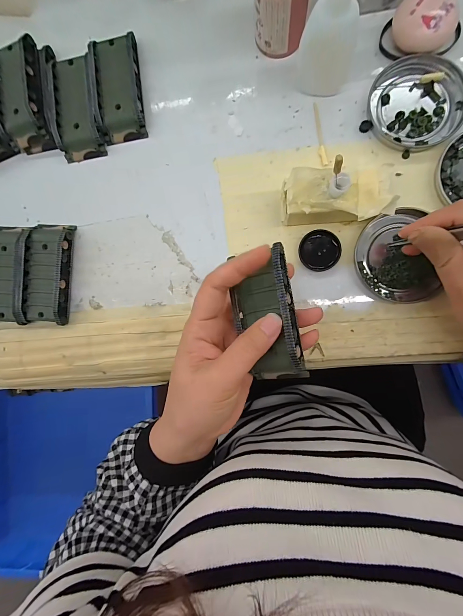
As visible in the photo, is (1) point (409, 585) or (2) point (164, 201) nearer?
(1) point (409, 585)

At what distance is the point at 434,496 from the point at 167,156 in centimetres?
33.8

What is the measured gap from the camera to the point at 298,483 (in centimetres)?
18.6

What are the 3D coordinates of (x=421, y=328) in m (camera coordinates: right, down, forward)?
(0.165, 0.018, 0.244)

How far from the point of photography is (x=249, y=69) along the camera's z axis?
266 millimetres

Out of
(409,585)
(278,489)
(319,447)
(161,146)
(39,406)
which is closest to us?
(409,585)

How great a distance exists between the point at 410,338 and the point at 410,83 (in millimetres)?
225

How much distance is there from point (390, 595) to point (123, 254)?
30.2 centimetres

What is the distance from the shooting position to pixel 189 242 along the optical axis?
27.0 centimetres

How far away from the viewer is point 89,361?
27.1 centimetres

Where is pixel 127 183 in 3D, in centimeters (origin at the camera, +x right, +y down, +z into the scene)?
(-10.3, -12.4, 28.0)

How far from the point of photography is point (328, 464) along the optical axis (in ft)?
0.655

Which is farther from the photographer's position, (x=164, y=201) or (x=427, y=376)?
(x=427, y=376)

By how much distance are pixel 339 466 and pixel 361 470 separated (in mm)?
14

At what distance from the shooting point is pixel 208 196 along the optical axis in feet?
0.881

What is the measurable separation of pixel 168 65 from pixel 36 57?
127 millimetres

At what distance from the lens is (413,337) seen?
244 mm

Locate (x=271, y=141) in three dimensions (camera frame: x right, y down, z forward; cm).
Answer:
(3.8, -15.6, 26.2)

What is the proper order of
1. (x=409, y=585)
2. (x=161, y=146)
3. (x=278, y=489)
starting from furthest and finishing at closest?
(x=161, y=146) → (x=278, y=489) → (x=409, y=585)

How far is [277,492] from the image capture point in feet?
0.595

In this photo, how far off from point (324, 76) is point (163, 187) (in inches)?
6.68

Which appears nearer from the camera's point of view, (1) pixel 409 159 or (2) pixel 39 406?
(1) pixel 409 159

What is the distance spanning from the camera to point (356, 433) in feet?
0.805
